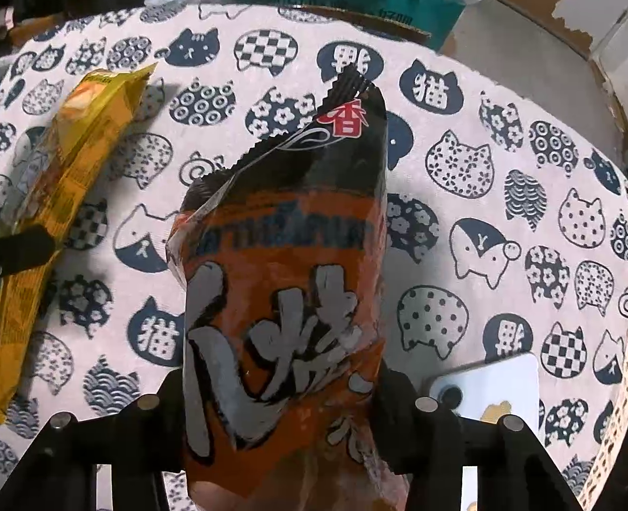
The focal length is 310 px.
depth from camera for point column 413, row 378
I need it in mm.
143 millimeters

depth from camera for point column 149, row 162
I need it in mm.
157 millimeters

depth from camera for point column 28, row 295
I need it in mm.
115 millimeters

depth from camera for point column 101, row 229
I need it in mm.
148 millimeters

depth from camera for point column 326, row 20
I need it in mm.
159 millimeters

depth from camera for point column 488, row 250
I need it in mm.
157 millimeters

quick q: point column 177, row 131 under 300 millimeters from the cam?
yes

